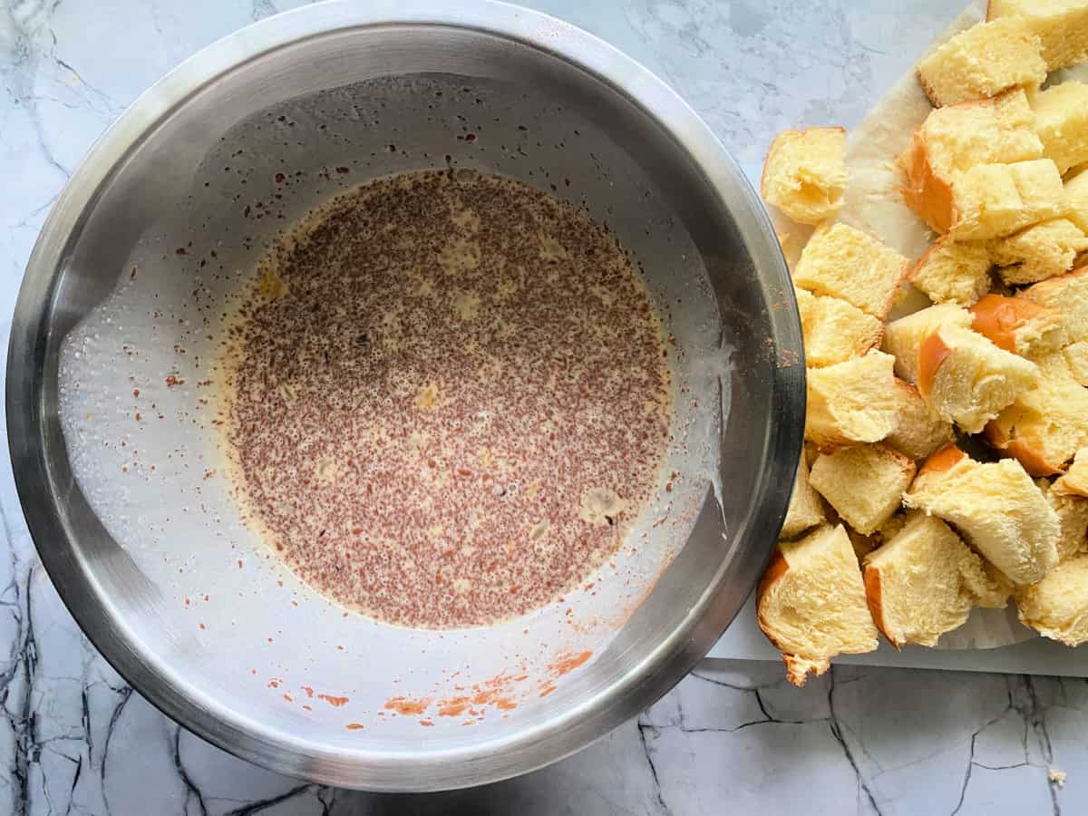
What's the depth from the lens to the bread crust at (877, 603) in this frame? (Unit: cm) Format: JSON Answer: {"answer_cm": 47.9}
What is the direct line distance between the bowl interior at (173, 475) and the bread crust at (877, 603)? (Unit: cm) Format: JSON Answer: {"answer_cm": 25.5}
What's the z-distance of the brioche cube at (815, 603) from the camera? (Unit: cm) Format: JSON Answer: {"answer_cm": 47.6}
